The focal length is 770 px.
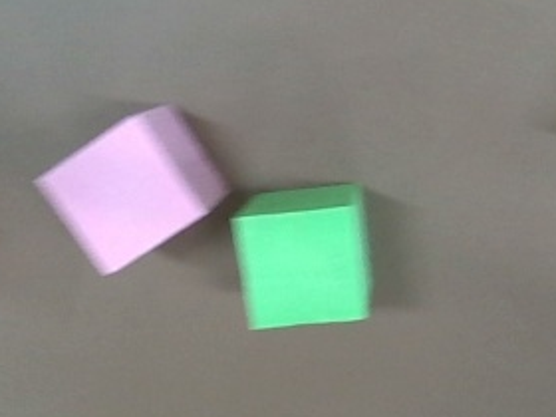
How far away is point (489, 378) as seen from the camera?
459 mm

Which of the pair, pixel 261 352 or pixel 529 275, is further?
pixel 261 352

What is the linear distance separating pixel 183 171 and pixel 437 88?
0.146 m

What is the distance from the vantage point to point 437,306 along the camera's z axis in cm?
45.4

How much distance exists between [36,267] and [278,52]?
7.81 inches

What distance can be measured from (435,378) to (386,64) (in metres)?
0.192

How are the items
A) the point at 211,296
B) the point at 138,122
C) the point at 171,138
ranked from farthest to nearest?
the point at 211,296 > the point at 171,138 > the point at 138,122

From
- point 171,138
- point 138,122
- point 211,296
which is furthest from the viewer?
point 211,296

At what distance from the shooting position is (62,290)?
1.609ft

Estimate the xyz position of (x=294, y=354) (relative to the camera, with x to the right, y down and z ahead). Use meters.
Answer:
(0.011, 0.090, 0.476)

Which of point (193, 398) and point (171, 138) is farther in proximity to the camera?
point (193, 398)

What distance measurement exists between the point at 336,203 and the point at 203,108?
0.335 ft

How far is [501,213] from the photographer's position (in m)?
0.434

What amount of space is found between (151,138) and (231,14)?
0.292 feet

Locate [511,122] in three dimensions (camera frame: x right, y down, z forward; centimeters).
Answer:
(13.1, -4.9, 42.1)

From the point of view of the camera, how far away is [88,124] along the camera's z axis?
46.2 cm

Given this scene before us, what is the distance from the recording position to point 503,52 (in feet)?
1.354

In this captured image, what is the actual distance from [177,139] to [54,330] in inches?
6.22

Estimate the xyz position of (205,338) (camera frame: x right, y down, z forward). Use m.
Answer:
(-0.043, 0.080, 0.483)

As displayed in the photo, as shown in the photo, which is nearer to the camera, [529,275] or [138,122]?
[138,122]

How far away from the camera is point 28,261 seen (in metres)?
0.489

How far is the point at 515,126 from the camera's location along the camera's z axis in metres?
0.421

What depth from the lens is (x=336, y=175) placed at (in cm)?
44.5
